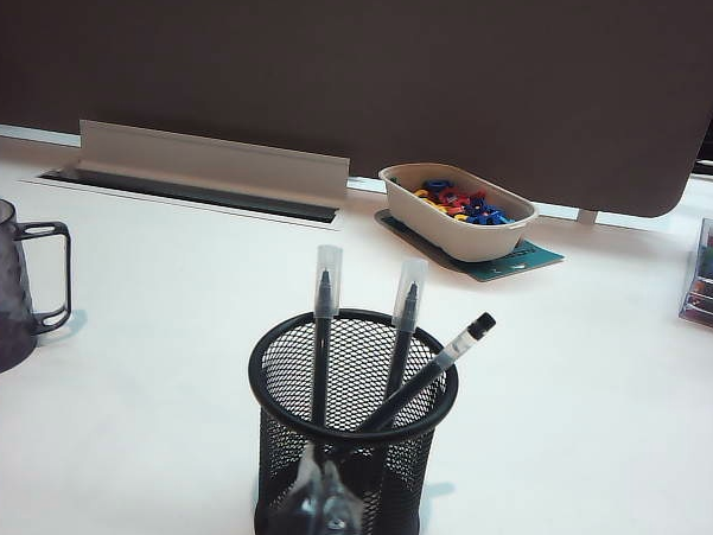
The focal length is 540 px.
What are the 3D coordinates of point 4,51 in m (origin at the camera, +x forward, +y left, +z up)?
(0.747, 0.480, 0.294)

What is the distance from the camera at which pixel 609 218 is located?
2.373 ft

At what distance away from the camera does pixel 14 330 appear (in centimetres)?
35.4

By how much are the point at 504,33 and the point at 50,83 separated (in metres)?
0.606

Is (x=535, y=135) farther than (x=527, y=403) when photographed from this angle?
Yes

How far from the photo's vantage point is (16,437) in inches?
12.09

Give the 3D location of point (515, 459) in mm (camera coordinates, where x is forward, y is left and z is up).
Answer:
(323, -96, -116)

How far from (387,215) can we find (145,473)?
17.51 inches

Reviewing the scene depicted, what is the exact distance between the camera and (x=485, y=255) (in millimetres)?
538

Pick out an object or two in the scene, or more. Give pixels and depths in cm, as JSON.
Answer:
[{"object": "pen container", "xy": [352, 432], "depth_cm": 19.7}]

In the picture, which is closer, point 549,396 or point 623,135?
point 549,396

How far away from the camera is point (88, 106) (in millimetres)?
761

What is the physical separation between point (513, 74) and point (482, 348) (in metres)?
0.370

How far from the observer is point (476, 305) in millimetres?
489

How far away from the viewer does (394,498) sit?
0.764 ft

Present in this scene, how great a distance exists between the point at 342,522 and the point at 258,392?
136 mm

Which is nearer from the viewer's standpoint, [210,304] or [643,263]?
[210,304]

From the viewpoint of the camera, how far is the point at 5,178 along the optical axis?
0.667 meters
